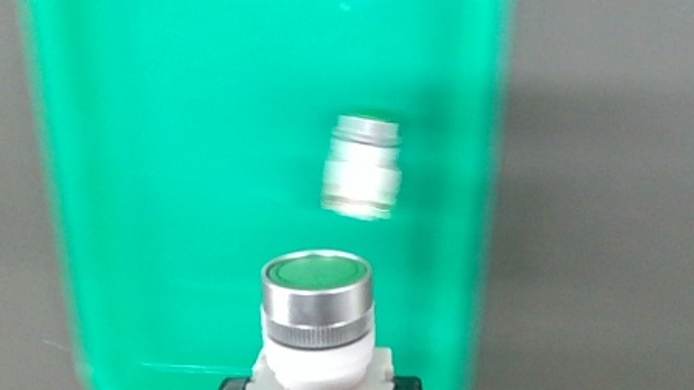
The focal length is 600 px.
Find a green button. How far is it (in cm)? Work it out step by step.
Location: (312, 272)
Endpoints: (269, 272), (367, 272)
Span in pixels = 367 - 269 = 98 px
Actual span: about 2.5 cm
Depth = focal length * actual span / span in pixels = 600 * 2.5 / 98 = 15.3 cm
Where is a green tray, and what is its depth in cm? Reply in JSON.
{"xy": [202, 47], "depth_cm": 36.4}
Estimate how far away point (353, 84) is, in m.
0.372
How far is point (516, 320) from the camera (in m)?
0.434
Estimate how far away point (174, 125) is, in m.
0.381
